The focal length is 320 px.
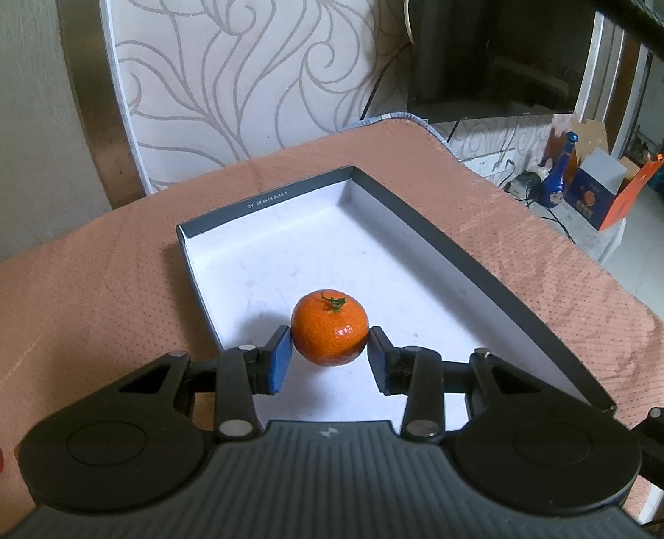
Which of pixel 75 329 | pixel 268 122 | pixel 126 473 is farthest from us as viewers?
pixel 268 122

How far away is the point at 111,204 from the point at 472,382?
0.460 meters

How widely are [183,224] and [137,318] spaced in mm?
85

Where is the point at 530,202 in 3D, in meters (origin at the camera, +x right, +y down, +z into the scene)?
(0.733, -0.241, 0.985)

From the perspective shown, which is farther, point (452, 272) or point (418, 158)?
point (418, 158)

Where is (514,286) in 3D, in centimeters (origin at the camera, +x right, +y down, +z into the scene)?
(16.0, 1.6, 24.6)

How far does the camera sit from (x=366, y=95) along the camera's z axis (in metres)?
0.522

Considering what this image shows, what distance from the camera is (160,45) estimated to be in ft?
0.978

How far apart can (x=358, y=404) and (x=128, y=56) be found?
47.2cm

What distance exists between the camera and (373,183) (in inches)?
10.71

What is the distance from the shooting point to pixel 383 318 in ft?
0.730

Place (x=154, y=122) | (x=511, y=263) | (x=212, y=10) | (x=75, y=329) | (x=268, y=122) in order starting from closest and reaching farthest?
(x=75, y=329), (x=511, y=263), (x=212, y=10), (x=154, y=122), (x=268, y=122)

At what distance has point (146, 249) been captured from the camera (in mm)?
272

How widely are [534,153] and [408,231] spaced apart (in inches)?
45.95

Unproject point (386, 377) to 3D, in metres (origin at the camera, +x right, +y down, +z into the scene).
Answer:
(0.020, 0.040, 0.112)

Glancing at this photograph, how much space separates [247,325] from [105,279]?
0.522ft

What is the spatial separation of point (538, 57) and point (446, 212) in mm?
690

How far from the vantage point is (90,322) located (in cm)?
21.0

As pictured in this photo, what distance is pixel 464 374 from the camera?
0.096m

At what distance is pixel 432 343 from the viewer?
8.16 inches

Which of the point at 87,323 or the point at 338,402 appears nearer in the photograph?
the point at 338,402

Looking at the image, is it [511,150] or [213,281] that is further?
[511,150]

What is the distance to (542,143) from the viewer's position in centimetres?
101.7
